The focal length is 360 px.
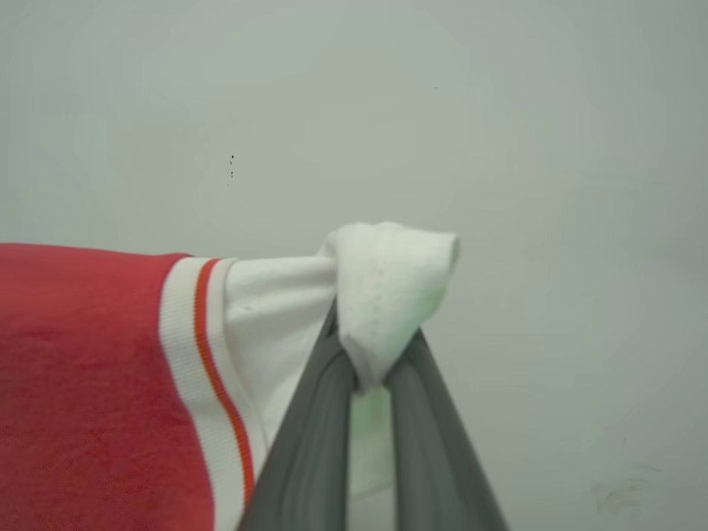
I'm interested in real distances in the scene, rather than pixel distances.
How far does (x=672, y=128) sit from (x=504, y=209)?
208 millimetres

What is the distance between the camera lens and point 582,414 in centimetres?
50.5

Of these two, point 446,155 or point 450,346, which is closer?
point 446,155

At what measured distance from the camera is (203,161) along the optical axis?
573 millimetres

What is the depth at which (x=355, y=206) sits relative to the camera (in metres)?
0.52

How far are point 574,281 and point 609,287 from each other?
0.158 feet

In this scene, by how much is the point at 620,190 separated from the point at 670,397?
0.31 metres

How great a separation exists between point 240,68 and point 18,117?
449 millimetres

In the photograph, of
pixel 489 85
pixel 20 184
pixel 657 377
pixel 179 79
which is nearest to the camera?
pixel 489 85

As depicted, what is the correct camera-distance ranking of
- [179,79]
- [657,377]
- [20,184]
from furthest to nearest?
[20,184] > [179,79] > [657,377]

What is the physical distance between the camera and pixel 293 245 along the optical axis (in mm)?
560

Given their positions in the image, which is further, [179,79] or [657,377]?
[179,79]

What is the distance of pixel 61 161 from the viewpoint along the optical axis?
624mm

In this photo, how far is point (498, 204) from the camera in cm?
48.1

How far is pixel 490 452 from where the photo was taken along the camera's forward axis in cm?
53.7

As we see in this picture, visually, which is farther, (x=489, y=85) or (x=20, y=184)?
(x=20, y=184)

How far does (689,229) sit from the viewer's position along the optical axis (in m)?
0.45

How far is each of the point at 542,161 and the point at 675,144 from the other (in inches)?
5.81

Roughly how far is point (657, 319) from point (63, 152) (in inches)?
38.46

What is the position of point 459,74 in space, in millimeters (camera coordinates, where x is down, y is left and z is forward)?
(-235, -129, 430)

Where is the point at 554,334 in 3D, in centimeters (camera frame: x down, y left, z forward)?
(9.9, -28.6, 49.8)

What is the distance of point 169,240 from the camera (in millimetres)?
601

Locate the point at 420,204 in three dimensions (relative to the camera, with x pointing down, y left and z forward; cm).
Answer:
(-8.6, -9.4, 50.0)
